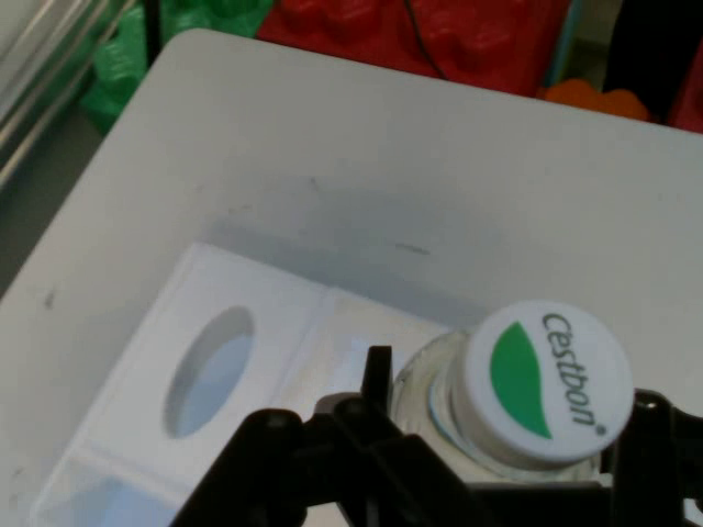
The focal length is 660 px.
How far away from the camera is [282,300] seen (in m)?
0.42

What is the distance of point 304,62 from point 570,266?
311 mm

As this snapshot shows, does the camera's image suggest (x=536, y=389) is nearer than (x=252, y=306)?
Yes

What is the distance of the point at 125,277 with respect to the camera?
536mm

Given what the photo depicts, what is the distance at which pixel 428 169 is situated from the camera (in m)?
0.55

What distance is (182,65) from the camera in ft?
2.12

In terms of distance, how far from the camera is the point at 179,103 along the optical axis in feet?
2.04

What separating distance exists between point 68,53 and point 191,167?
24.8 centimetres

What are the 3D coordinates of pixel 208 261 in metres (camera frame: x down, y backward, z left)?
(-0.001, -0.444, 0.096)

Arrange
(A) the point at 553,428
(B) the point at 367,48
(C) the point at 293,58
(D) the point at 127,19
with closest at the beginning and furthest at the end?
(A) the point at 553,428, (C) the point at 293,58, (D) the point at 127,19, (B) the point at 367,48

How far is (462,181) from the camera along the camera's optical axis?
0.54 metres

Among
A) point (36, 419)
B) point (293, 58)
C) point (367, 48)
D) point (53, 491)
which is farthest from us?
point (367, 48)

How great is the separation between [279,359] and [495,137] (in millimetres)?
278

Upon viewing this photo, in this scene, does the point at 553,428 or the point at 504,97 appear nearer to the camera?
the point at 553,428

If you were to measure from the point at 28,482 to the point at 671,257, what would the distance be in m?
0.48

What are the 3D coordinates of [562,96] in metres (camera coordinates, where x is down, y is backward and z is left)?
(-0.237, -0.951, -0.299)

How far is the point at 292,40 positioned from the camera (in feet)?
3.09

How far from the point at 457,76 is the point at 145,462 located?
69.3cm

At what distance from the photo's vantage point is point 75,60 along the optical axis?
2.372ft

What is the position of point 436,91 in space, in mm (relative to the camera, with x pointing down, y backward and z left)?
(-152, -589, -75)

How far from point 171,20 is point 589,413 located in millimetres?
841

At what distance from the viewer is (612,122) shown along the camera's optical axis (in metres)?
0.55

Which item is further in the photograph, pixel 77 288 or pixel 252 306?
pixel 77 288
